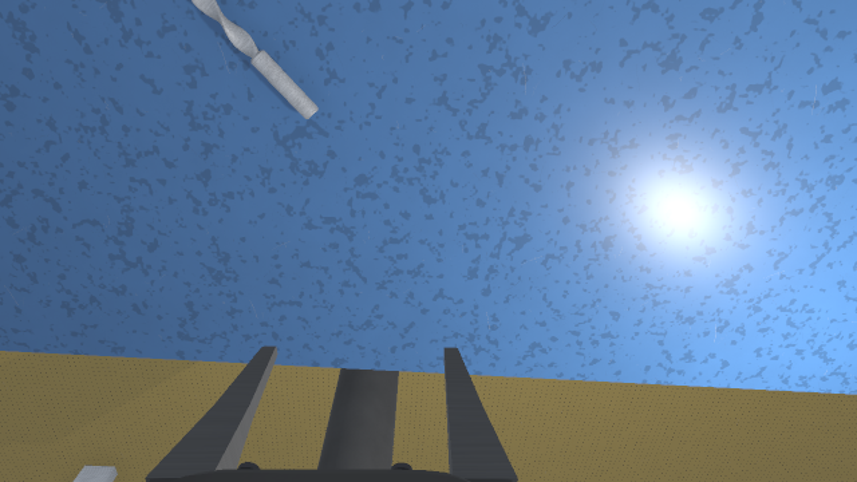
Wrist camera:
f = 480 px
In the wrist view, how should the gripper be shifted to sit in line with the drill bit at x=260, y=59?
9.1 cm left, then 7.1 cm up
Looking at this frame, should the TCP go left to align with the spot at x=470, y=126? Yes or no?
no
lateral delta fingertips to the spot at x=482, y=161
6.8 cm right
How close are the fingertips to the spot at x=573, y=354, distance-wise?
34.9 cm
remaining gripper advance to the spot at x=482, y=161?
23.3 cm
Forward gap along the tool axis between gripper tips and the drill bit at x=260, y=59?
22.1 cm
In the wrist cam view, is the spot at x=470, y=126 up or down from where the gripper points, and by how much?
2.2 cm up
